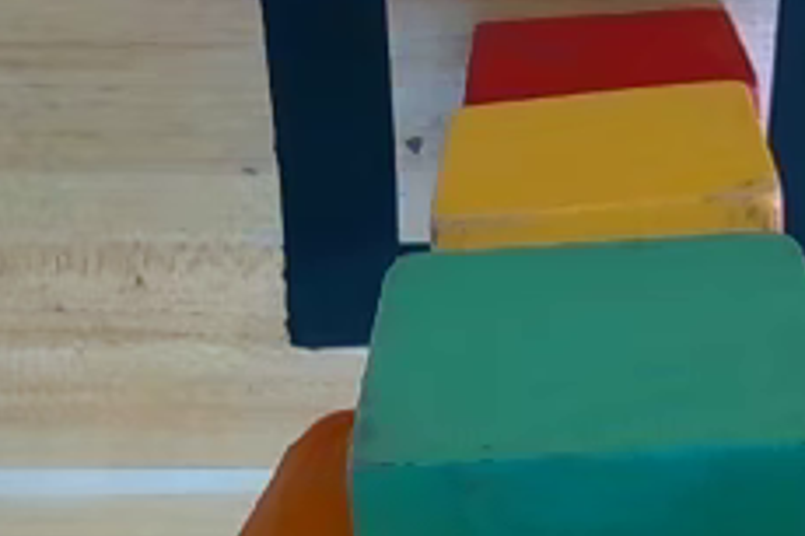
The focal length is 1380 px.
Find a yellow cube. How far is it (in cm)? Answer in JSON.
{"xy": [642, 159], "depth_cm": 15.5}
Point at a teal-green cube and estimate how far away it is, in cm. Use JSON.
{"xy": [617, 471], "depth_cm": 10.7}
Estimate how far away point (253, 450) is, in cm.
26.0
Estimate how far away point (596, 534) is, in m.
0.11
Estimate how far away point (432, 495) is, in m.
0.11
